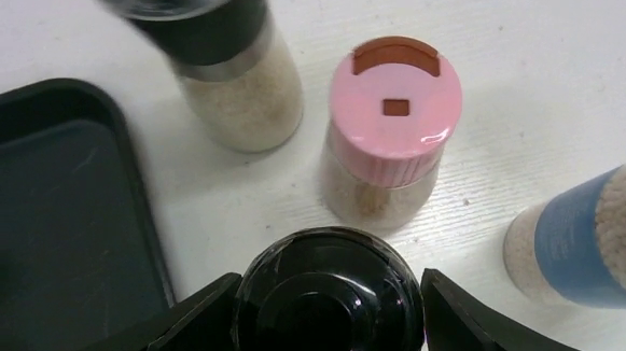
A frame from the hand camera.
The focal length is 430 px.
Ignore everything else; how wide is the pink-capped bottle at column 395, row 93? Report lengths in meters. About 0.041 meters, judging by the image.
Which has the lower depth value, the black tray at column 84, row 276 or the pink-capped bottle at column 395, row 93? I'd say the pink-capped bottle.
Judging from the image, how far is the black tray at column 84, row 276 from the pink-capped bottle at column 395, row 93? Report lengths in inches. 8.1 inches
